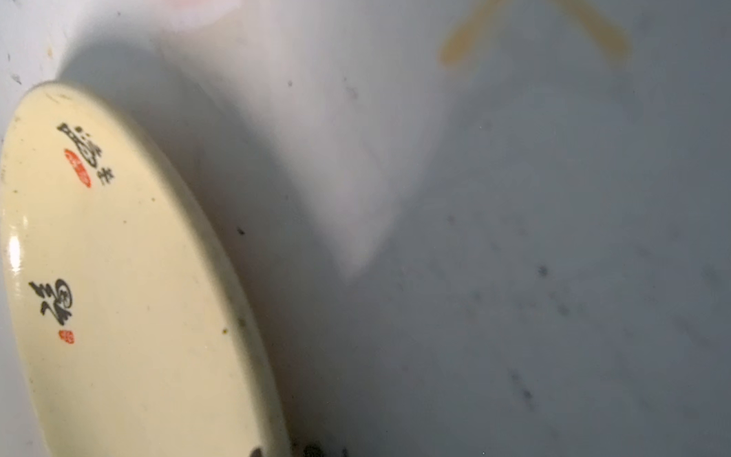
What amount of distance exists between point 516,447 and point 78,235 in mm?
124

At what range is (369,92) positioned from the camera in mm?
72

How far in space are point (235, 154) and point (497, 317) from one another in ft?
0.19

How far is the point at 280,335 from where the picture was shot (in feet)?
0.32

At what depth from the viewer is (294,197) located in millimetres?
86

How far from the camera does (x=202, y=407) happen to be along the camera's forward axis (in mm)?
112

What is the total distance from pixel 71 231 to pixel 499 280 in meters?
0.12

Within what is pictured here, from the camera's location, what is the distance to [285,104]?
0.08 m

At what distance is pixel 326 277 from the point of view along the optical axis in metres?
0.09

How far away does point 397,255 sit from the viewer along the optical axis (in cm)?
7.5

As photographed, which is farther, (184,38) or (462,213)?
(184,38)

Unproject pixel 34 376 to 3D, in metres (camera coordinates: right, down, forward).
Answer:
(-0.126, 0.053, 0.159)

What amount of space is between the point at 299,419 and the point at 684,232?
0.07m

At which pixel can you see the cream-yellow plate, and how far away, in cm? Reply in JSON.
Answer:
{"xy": [138, 318], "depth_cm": 12.2}

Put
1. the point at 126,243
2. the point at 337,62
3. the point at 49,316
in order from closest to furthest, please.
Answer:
the point at 337,62, the point at 126,243, the point at 49,316

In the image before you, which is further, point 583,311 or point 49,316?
point 49,316

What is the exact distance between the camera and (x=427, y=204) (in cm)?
7.0

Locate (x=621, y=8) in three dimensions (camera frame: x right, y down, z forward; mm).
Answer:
(26, -21, 53)
